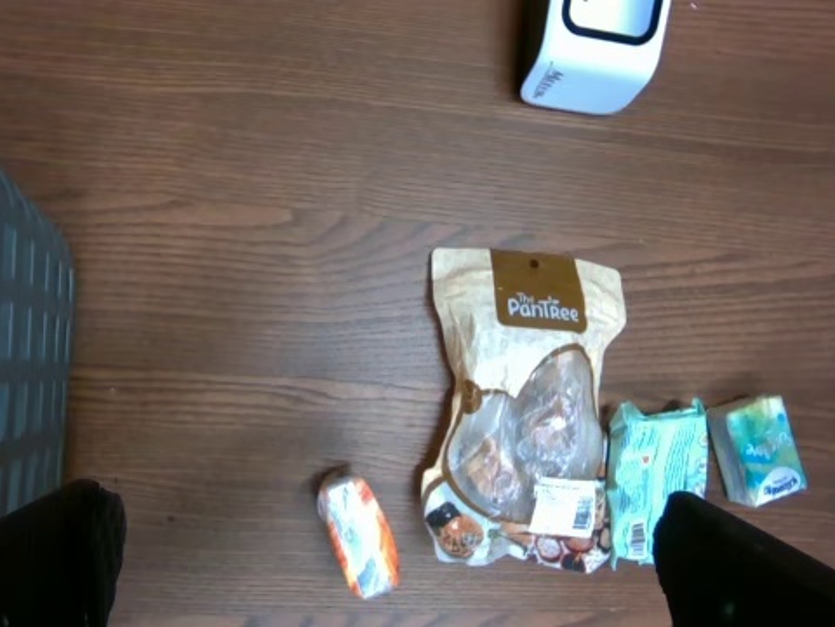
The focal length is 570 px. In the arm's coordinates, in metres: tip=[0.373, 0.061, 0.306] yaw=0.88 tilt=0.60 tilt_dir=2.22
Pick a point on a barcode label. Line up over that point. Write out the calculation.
Barcode label: at (635, 554)
Where the gripper would land: (311, 417)
Offset right in the picture ≈ 0.237 m
Offset up in the picture ≈ -0.096 m
Picture right, in the arm's axes = (cos(yaw), sin(yaw)) = (cos(0.88), sin(0.88)) = (0.637, 0.771)
Picture up, in the arm's axes = (-sin(yaw), cos(yaw)) = (-0.771, 0.637)
Move = offset right * picture right + offset up * picture up = 0.237 * (0.637, 0.771) + (-0.096) * (-0.771, 0.637) = (0.225, 0.122) m
Target = tip + move = (0.373, 0.061) + (0.225, 0.122) = (0.598, 0.183) m
Length of the move = sqrt(0.225^2 + 0.122^2) = 0.256 m
Lined up to begin with (within 0.02 m)? 0.256 >= 0.02, so no
